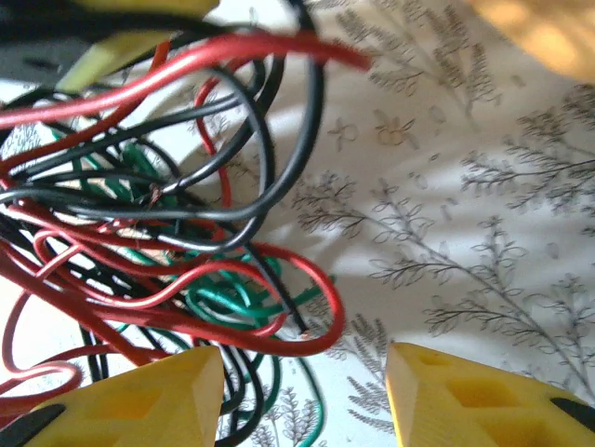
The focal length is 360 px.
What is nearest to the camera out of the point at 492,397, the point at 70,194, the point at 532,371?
the point at 492,397

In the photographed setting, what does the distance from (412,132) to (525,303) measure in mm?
72

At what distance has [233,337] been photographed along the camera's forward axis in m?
0.099

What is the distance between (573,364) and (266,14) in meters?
0.166

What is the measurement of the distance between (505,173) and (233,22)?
11.0 centimetres

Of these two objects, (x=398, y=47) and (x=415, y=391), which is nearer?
(x=415, y=391)

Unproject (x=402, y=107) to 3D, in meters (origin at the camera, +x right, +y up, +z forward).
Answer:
(0.036, 0.040, 0.127)

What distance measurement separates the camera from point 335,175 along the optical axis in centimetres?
13.4

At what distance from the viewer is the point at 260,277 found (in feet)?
0.397

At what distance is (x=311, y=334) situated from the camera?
0.141 meters

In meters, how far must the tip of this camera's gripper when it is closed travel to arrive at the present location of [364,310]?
0.050

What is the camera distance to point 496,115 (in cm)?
12.1

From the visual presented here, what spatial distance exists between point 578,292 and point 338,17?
0.126m

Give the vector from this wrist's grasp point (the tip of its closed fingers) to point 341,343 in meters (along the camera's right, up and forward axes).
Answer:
(0.015, -0.011, 0.047)

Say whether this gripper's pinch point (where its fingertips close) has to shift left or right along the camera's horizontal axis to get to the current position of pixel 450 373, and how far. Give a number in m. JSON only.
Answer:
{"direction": "right", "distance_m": 0.029}

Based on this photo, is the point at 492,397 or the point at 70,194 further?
the point at 70,194

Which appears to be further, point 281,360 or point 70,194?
point 281,360

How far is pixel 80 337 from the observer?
6.33 inches

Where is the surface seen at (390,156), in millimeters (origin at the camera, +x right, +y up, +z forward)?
(32, 24, 129)

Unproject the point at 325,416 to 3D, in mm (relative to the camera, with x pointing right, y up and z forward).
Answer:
(10, -78, 145)

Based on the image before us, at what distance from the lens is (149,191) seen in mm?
125

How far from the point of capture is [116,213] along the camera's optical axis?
0.337 ft

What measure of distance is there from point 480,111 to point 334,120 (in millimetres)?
50

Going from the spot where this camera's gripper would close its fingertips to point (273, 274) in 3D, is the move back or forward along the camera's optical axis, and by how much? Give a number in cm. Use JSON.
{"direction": "forward", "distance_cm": 2.7}

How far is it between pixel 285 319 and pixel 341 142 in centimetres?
6.7

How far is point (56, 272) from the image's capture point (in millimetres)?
126

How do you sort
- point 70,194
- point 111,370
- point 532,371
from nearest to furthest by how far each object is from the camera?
point 70,194
point 532,371
point 111,370
